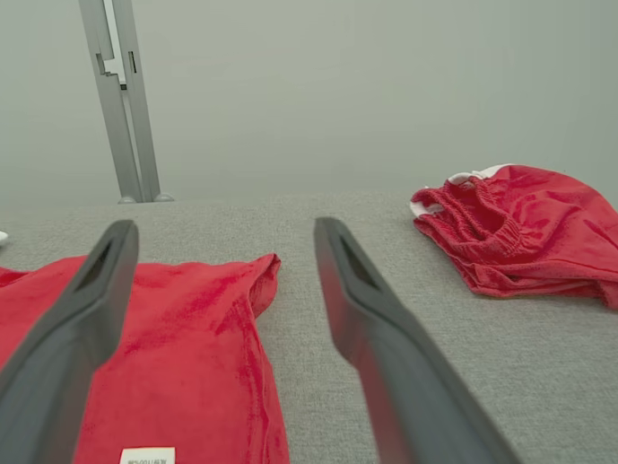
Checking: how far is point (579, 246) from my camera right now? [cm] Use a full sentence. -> The distance from the camera to point (579, 246) is 35 centimetres.
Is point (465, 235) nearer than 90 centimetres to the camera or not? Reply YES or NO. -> YES.
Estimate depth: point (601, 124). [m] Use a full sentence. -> Point (601, 124) is at a depth of 0.87 metres.
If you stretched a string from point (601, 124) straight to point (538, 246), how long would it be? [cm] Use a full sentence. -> The actual distance between point (601, 124) and point (538, 246) is close to 65 centimetres.
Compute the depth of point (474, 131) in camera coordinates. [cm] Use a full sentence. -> Looking through the camera, point (474, 131) is about 83 centimetres away.
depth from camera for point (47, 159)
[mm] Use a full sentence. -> Along the camera's viewing axis, point (47, 159) is 733 millimetres out.
